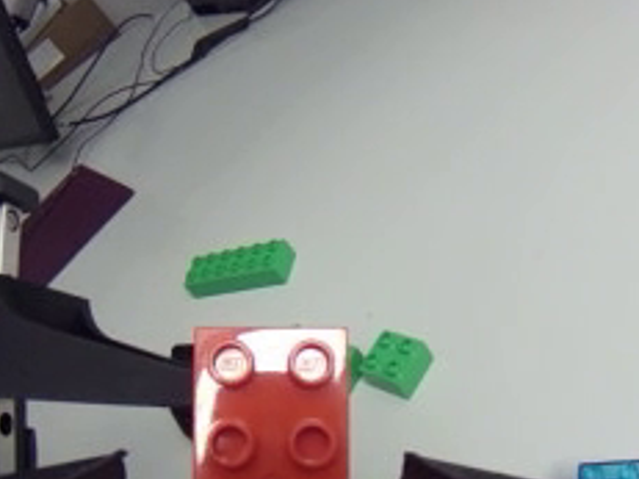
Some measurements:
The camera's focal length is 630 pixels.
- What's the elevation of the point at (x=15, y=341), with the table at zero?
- 239 millimetres
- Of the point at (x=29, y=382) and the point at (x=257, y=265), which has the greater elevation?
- the point at (x=29, y=382)
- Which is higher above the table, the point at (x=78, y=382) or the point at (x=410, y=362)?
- the point at (x=78, y=382)
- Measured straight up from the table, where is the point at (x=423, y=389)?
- 0 millimetres
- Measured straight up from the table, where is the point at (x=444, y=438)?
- 0 millimetres
